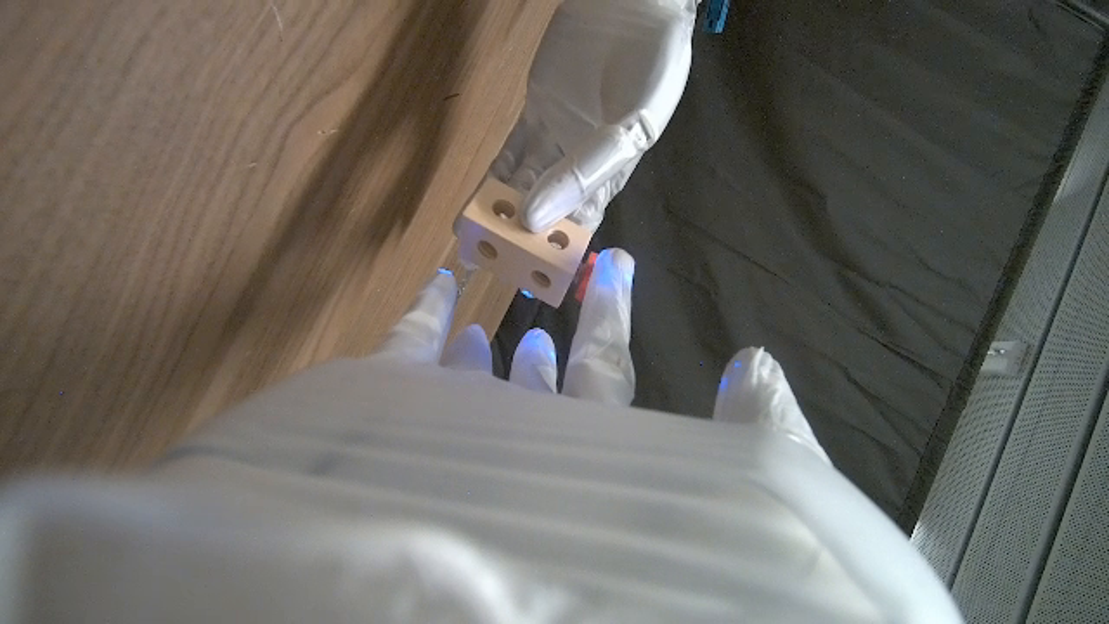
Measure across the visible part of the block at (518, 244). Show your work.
Actual size ≈ 6.2 cm
Edge pixels: (461, 213), (574, 274)
Size in pixels = √((574 - 461)² + (274 - 213)²) = 128 px
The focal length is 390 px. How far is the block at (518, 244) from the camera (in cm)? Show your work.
Distance = focal length × actual size / size in pixels = 390 × 6.2 / 128 = 18.9 cm
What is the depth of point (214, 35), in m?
0.15
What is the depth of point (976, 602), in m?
1.15
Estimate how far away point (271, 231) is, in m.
0.21
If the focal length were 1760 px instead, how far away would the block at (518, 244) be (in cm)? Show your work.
Distance = focal length × actual size / size in pixels = 1760 × 6.2 / 128 = 85.2 cm
